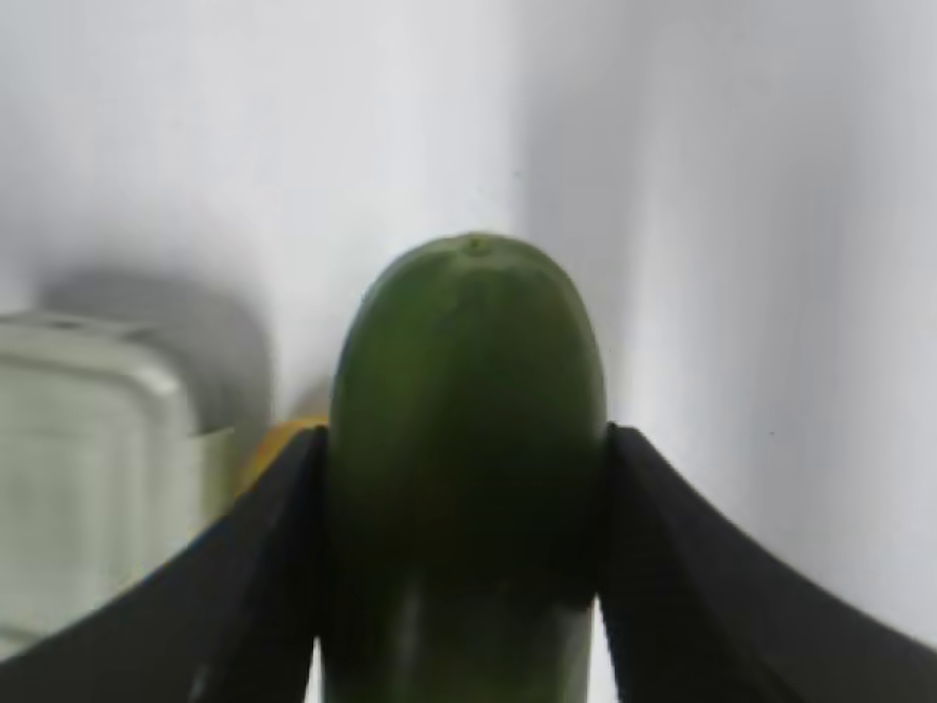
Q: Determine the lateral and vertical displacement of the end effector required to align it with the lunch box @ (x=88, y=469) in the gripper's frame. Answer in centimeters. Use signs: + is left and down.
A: (12.2, 6.8)
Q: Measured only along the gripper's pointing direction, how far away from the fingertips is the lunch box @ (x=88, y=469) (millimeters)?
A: 100
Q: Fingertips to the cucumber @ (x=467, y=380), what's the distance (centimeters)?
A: 3.5
